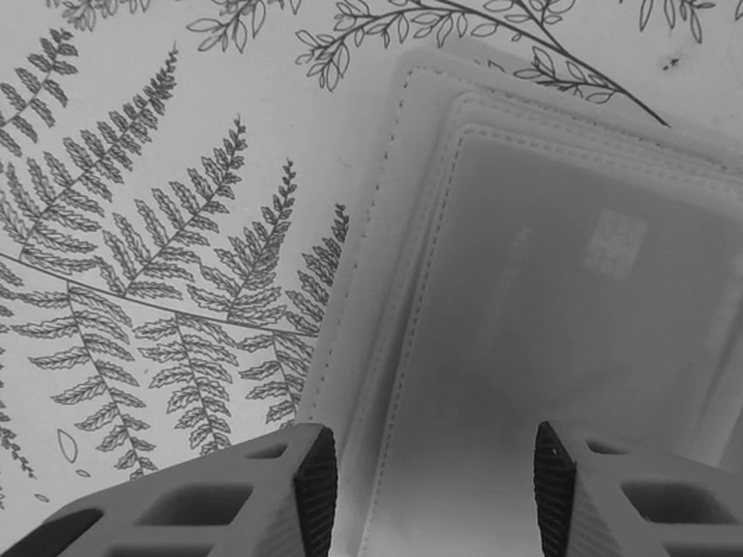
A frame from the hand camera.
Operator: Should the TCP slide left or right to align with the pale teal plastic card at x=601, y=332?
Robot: right
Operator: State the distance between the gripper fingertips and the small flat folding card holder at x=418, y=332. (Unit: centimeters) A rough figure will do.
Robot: 2
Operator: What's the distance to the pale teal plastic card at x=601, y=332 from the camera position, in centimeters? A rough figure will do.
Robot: 10
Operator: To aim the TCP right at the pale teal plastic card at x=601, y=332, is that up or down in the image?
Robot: up
